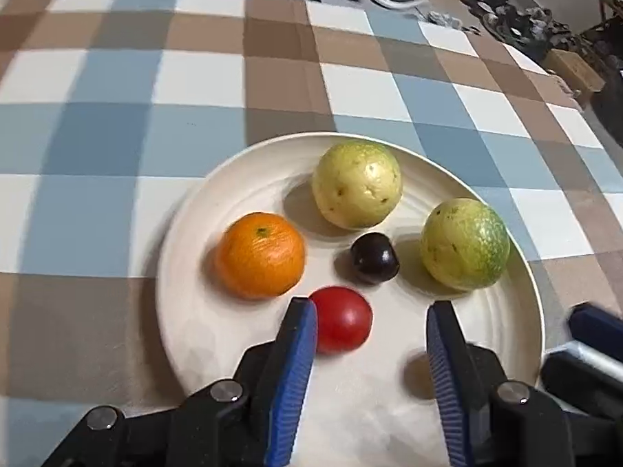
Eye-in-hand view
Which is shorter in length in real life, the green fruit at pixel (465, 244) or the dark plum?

The dark plum.

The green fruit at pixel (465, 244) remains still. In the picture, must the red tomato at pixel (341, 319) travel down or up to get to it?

Up.

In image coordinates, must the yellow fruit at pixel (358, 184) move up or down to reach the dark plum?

Down.

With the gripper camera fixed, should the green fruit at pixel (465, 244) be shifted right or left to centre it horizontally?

Left.

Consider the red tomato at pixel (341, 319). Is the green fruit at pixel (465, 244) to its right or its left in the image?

Right.

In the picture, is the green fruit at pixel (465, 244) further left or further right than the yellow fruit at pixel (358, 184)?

Right.

